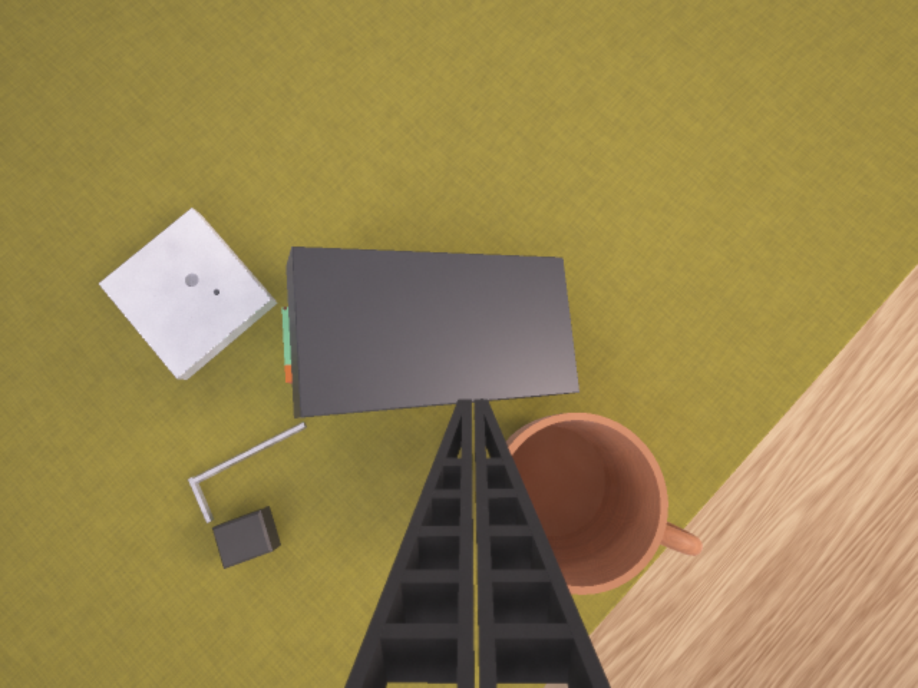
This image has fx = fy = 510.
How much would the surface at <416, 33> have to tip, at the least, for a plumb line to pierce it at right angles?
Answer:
0°.
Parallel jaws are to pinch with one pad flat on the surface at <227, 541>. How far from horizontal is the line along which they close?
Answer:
90°.
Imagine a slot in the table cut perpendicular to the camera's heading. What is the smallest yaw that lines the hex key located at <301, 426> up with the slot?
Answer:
27°.
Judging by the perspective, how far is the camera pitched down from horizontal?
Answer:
83°.
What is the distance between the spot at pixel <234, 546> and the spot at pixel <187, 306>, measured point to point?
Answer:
148 mm.
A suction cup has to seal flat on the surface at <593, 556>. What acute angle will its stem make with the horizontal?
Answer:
4°.
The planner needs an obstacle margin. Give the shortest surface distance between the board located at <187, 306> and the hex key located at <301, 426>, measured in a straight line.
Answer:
57 mm.
